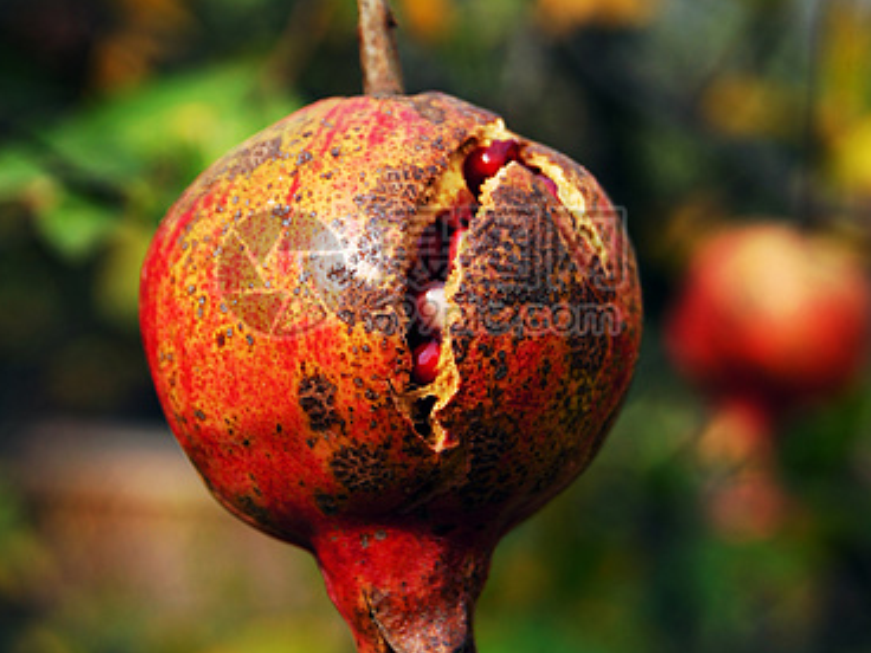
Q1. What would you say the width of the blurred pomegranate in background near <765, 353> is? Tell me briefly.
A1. 6.2 centimeters, roughly.

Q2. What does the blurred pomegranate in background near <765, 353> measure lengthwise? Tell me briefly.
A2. It measures roughly 9.6 centimeters.

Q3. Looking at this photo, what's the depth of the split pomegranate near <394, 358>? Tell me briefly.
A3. The camera is 27.5 centimeters from the split pomegranate near <394, 358>.

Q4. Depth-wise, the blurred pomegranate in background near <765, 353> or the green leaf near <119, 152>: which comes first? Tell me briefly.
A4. The green leaf is the nearer one.

